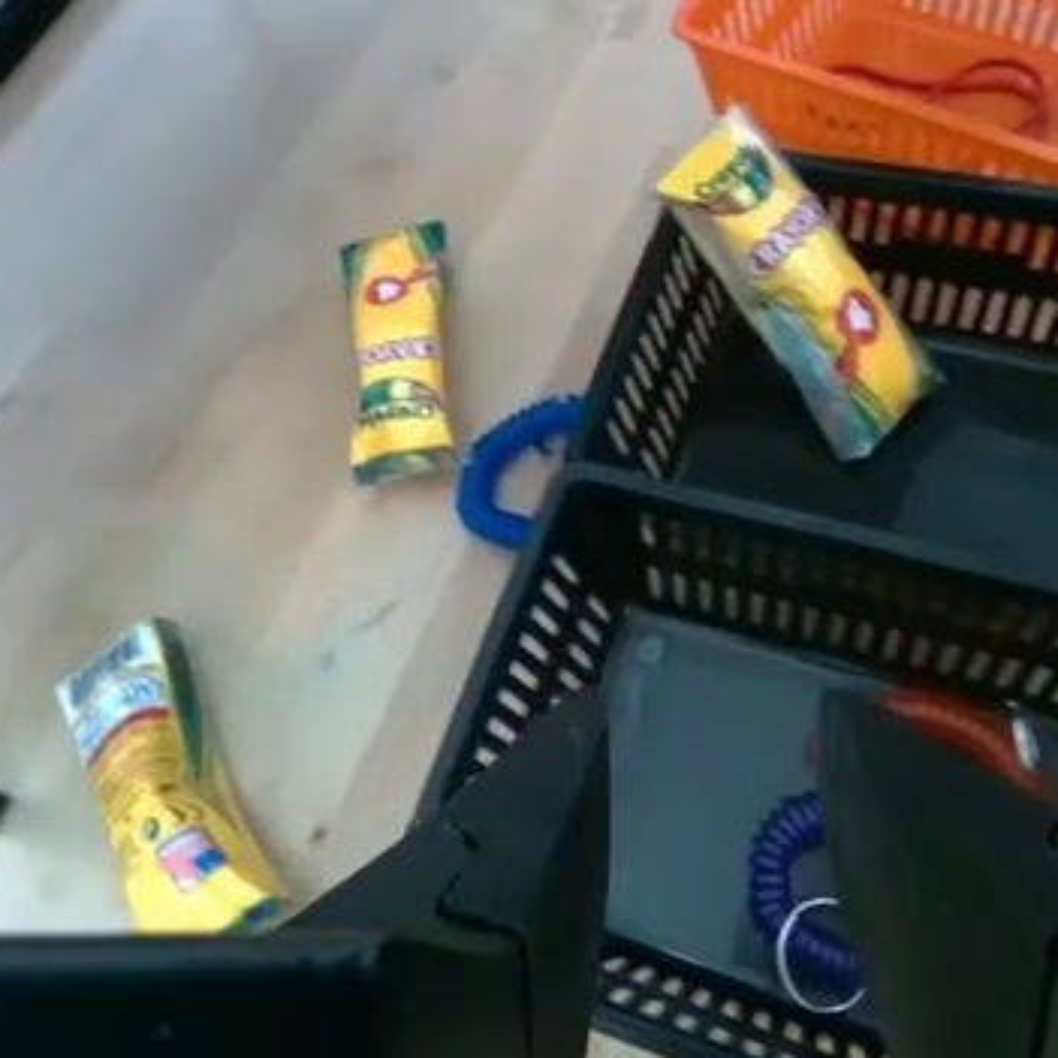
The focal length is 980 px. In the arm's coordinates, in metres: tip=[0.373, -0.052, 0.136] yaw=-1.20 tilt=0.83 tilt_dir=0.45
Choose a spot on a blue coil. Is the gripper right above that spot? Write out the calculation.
Blue coil: at (794, 827)
Going straight down, the gripper lands at: (713, 900)
Offset right in the picture ≈ 0.020 m
Offset up in the picture ≈ 0.015 m
Picture right, in the arm's axes = (cos(yaw), sin(yaw)) = (cos(-1.20), sin(-1.20)) = (0.362, -0.932)
Picture up, in the arm's axes = (-sin(yaw), cos(yaw)) = (0.932, 0.362)
Move = offset right × picture right + offset up × picture up = 0.020 × (0.362, -0.932) + 0.015 × (0.932, 0.362) = (0.021, -0.013) m
Goal = tip + move = (0.373, -0.052) + (0.021, -0.013) = (0.394, -0.065) m
Distance to move = √(0.021² + (-0.013)²) = 0.025 m
Lined up (within 0.02 m)? 0.025 ≥ 0.02, so no
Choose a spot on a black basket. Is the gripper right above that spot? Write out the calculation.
Black basket: at (700, 601)
Going straight down, the gripper lands at: (713, 900)
Offset right in the picture ≈ 0.000 m
Offset up in the picture ≈ 0.072 m
Picture right, in the arm's axes = (cos(yaw), sin(yaw)) = (cos(-1.20), sin(-1.20)) = (0.362, -0.932)
Picture up, in the arm's axes = (-sin(yaw), cos(yaw)) = (0.932, 0.362)
Move = offset right × picture right + offset up × picture up = 0.000 × (0.362, -0.932) + 0.072 × (0.932, 0.362) = (0.067, 0.026) m
Goal = tip + move = (0.373, -0.052) + (0.067, 0.026) = (0.440, -0.026) m
Distance to move = √(0.067² + 0.026²) = 0.072 m
Lined up (within 0.02 m)? 0.072 ≥ 0.02, so no
